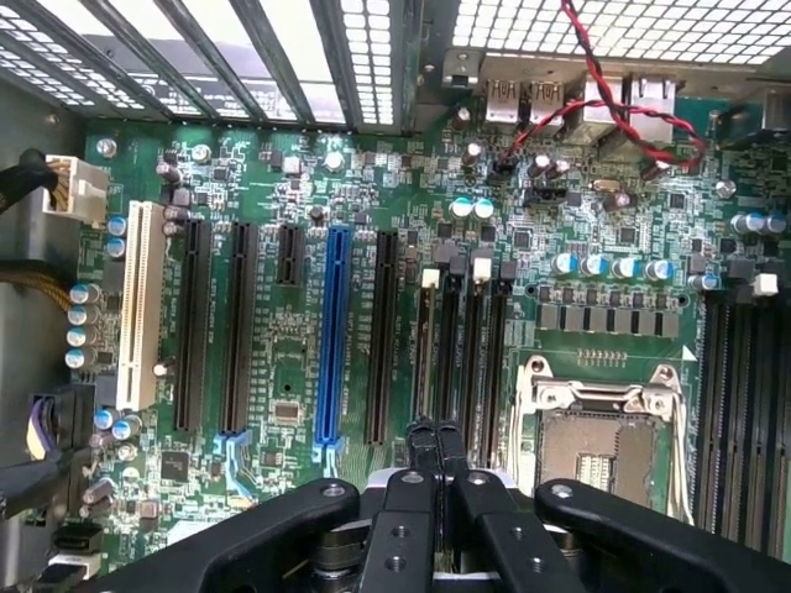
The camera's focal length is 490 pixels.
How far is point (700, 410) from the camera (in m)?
0.209
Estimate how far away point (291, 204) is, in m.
0.211
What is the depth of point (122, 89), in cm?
18.0
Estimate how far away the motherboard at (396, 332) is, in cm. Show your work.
Actual size ~ 26.8 cm
Endpoints: (87, 346), (706, 318)
Size in pixels = sqrt((706 - 87)**2 + (346 - 318)**2) = 620 px
Distance from the camera = focal length * actual size / size in pixels = 490 * 26.8 / 620 = 21.2 cm
